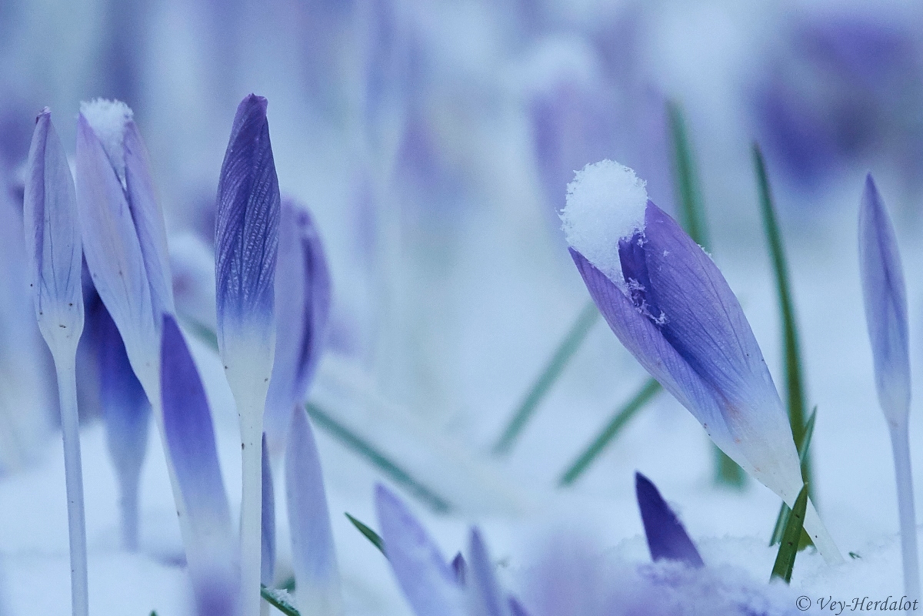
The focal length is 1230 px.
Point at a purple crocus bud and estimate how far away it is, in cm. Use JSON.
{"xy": [683, 324], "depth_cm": 12.6}
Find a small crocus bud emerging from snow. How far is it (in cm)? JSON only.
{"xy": [889, 358], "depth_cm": 13.7}
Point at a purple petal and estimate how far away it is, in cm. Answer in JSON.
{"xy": [124, 241], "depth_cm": 13.7}
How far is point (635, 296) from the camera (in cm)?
12.6
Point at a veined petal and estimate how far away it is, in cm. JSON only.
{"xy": [721, 349], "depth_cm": 12.8}
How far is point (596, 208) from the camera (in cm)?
12.5
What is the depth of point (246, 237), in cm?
12.7
